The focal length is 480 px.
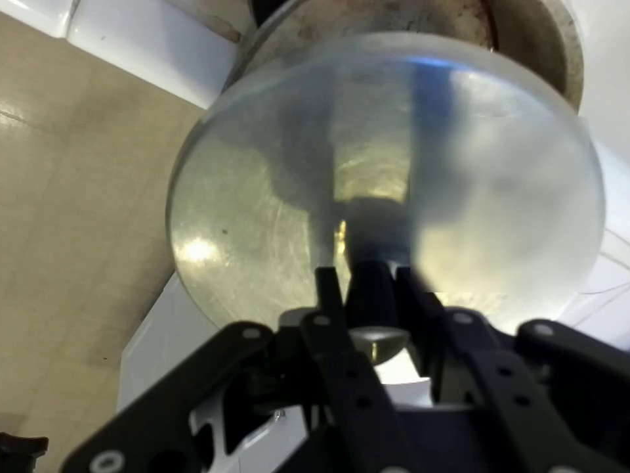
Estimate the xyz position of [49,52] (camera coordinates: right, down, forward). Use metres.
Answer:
(-0.578, -0.401, 1.015)

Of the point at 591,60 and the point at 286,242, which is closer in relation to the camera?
the point at 286,242

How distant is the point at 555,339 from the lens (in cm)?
11.9

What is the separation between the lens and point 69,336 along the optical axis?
5.221ft

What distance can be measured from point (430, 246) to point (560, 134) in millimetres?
51

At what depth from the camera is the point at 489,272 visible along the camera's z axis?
0.566ft

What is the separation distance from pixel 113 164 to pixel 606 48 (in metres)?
1.16

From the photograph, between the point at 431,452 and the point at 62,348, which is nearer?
the point at 431,452

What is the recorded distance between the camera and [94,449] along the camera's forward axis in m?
0.08

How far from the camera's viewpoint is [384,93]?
0.437 ft

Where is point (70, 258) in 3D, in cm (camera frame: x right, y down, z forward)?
(-72.3, 6.5, 137.9)

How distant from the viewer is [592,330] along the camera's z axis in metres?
0.50

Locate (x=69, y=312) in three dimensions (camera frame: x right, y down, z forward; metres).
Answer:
(-0.800, 0.247, 1.519)

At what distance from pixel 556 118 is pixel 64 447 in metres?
2.42

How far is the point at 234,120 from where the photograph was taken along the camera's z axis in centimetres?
14.2

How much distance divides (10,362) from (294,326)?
186.2 centimetres

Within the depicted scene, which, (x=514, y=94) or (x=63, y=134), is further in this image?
(x=63, y=134)

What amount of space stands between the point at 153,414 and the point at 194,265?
90 mm

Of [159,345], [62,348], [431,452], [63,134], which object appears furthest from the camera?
[62,348]

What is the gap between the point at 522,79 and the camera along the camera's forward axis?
0.14 meters

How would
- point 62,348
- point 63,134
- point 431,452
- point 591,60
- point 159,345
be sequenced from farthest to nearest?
point 62,348
point 159,345
point 63,134
point 591,60
point 431,452

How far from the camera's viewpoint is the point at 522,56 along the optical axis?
228 millimetres

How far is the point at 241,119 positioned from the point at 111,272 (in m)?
1.45
